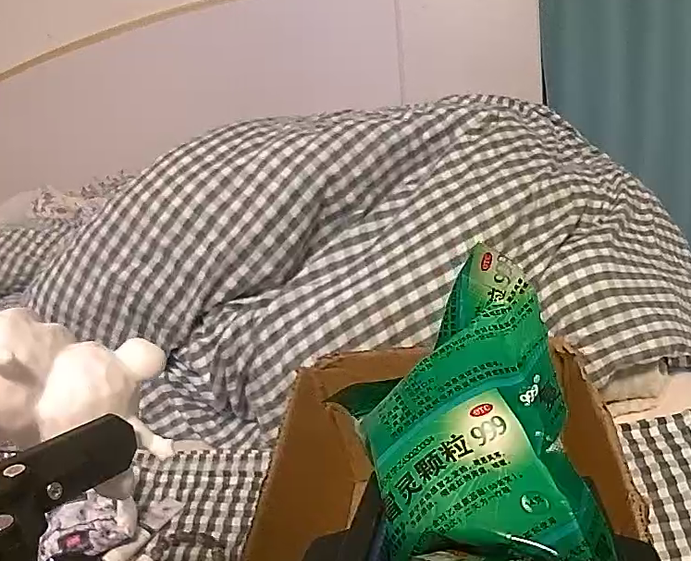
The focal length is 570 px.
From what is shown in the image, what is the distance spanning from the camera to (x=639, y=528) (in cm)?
24.4

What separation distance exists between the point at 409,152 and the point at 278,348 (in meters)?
0.26

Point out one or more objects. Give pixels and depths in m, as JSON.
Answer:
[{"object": "crumpled green medicine bag", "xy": [483, 462], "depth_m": 0.083}, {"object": "box", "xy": [298, 462], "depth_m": 0.406}, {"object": "figurine", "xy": [48, 388], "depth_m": 0.166}]

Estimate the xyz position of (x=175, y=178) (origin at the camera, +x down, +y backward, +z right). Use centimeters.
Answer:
(-11.2, -60.3, -18.9)

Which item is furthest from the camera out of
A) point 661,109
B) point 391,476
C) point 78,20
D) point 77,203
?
point 78,20

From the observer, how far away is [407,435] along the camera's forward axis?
95 mm

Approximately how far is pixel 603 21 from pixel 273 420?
47.20 inches

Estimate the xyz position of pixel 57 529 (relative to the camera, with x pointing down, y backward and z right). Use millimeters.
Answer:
(231, -486, -305)

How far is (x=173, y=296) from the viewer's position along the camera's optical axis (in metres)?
0.60

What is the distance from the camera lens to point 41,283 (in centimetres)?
61.9

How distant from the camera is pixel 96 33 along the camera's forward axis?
4.455ft

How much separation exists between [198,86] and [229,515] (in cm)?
113.7

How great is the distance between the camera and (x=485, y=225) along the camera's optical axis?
554mm

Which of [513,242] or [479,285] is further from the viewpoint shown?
[513,242]

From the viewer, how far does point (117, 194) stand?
2.020 feet

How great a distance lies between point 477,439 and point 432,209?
1.660 feet

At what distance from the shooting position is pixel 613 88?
1254 millimetres

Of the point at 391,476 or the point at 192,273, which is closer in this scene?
the point at 391,476
